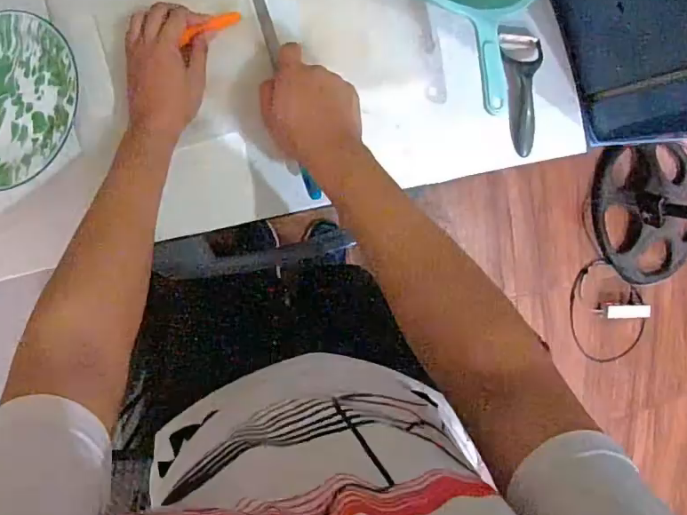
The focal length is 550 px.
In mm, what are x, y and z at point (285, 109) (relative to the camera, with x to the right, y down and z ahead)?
(-52, -141, 505)

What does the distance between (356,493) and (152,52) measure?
436 mm

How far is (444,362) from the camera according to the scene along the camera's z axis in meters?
0.40

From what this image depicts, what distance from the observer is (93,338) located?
0.34 metres

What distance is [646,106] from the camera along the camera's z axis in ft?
2.08

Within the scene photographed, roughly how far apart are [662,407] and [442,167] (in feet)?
5.04

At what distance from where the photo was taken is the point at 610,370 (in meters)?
1.58

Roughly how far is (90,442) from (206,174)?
35.4 centimetres

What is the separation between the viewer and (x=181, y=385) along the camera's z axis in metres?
0.57

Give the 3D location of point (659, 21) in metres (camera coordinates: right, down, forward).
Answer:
(0.479, -0.329, 0.640)

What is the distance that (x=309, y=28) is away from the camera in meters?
0.56

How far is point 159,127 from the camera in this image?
0.48 metres

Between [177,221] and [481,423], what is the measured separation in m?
0.38

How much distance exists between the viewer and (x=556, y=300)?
1.53 meters

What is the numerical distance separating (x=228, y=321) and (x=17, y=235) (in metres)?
0.27

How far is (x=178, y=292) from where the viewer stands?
0.59 meters

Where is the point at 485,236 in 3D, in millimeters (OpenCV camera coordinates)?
(399, -59, 1490)

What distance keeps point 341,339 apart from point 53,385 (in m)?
0.33
